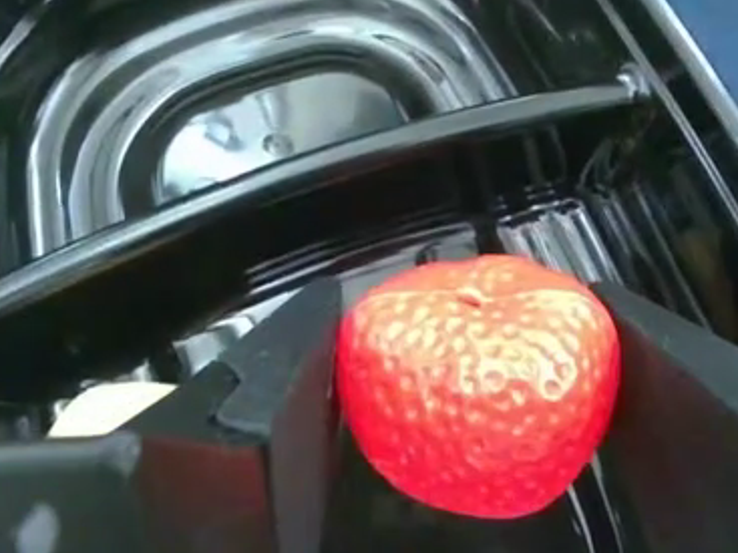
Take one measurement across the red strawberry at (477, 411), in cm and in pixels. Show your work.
Actual span ≈ 3.2 cm
Edge pixels: (477, 258), (477, 515)
Span in the image = 515 − 258 = 257 px
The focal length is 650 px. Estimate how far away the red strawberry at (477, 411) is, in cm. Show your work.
Depth = focal length × actual span ÷ span in the image = 650 × 3.2 ÷ 257 = 8.1 cm
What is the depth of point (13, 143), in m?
0.15
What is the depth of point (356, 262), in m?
0.14
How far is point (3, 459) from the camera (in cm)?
3.5
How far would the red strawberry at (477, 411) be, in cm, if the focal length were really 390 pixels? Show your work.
Depth = focal length × actual span ÷ span in the image = 390 × 3.2 ÷ 257 = 4.9 cm
